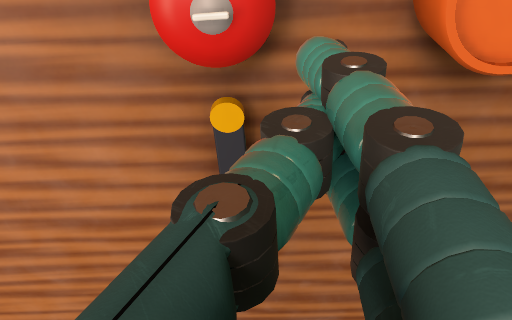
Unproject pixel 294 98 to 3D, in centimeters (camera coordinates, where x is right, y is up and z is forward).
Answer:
(3.3, 5.3, 35.6)

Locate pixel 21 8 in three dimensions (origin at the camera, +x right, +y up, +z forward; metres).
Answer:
(-0.175, 0.113, 0.309)

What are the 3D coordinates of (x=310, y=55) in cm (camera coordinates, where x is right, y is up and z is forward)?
(1.6, 3.0, 11.8)

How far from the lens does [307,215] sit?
43.6cm

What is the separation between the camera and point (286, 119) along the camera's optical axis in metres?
0.103

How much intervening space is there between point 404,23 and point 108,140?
271 millimetres

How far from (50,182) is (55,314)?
22.2cm

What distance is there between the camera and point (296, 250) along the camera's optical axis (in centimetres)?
46.7

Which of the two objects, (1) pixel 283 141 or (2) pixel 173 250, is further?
(1) pixel 283 141

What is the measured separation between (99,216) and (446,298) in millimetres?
428

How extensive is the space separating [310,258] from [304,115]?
1.291 feet

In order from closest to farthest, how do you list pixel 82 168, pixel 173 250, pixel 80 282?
pixel 173 250 < pixel 82 168 < pixel 80 282

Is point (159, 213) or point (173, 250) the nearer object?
point (173, 250)

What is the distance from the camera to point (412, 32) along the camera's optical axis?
1.064ft

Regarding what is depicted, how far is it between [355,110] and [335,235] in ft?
1.255

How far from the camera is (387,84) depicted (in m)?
0.095

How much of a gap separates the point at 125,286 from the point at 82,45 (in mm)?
308

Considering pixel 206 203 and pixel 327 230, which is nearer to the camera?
pixel 206 203

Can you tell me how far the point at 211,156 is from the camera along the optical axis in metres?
0.390

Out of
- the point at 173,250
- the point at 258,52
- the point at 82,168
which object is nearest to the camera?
the point at 173,250

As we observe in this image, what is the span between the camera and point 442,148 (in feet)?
0.232

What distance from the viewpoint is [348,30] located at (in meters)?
0.322

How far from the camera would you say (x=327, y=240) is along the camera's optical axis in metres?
0.459
